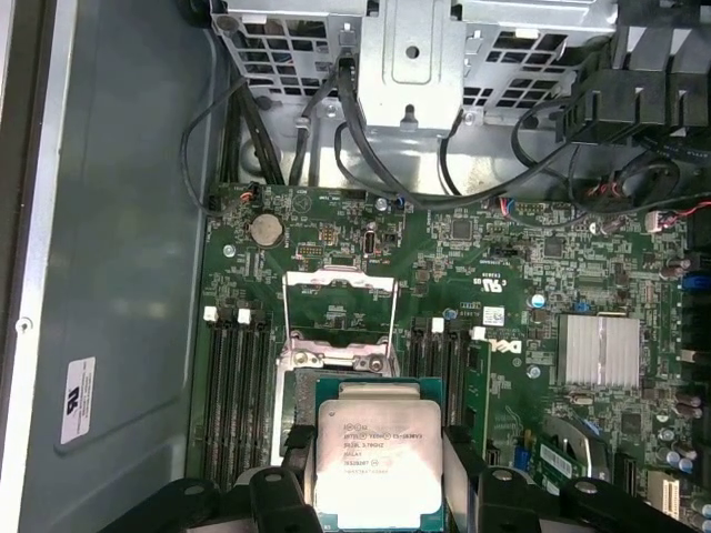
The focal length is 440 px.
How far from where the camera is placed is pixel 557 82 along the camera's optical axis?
0.828 ft

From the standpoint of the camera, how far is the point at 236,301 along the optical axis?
0.277 m

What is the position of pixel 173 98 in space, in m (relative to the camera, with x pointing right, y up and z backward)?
(-0.094, 0.091, -0.229)

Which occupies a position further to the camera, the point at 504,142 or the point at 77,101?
the point at 504,142

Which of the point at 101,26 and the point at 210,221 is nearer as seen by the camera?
the point at 101,26

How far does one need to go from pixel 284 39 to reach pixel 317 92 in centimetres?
5.3

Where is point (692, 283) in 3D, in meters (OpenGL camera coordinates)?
(0.207, -0.007, -0.266)

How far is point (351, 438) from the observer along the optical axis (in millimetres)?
151

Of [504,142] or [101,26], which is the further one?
[504,142]

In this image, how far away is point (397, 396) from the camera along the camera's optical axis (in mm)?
161

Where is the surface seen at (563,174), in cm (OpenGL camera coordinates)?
(13.4, 6.2, -27.9)

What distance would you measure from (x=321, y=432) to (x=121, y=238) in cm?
11.8

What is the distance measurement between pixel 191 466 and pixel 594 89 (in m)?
0.304

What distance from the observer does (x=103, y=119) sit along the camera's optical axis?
16.5 centimetres

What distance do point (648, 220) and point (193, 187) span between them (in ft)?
0.923

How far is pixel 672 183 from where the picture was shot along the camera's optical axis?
0.269 m

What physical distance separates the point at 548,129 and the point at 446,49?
13.0cm

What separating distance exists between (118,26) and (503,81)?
0.200 meters

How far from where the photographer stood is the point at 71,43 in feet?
0.444

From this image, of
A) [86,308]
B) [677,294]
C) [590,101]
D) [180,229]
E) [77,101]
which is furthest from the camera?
[677,294]

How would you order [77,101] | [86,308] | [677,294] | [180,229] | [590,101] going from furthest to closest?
[677,294], [180,229], [590,101], [86,308], [77,101]

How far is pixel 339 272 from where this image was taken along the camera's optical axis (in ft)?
0.762

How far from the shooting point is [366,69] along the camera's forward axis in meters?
0.202
